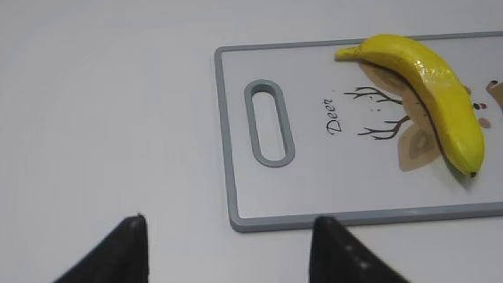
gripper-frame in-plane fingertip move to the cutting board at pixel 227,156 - right 0.1 inches; down 3.6 inches
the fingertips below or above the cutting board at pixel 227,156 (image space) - below
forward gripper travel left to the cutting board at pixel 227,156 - 11.0 inches
